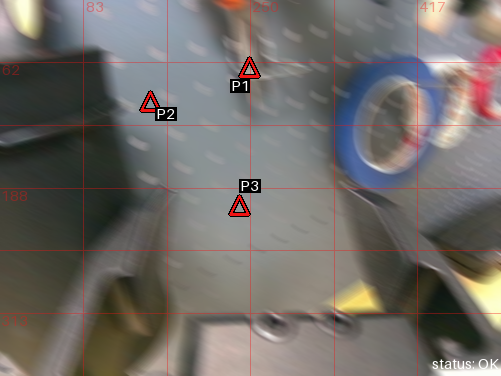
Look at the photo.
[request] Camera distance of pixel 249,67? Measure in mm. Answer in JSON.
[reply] {"value_mm": 211}
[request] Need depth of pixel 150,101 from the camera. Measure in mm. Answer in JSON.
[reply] {"value_mm": 195}
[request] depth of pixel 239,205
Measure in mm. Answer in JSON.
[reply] {"value_mm": 259}
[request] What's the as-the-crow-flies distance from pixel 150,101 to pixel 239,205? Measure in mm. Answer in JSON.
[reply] {"value_mm": 108}
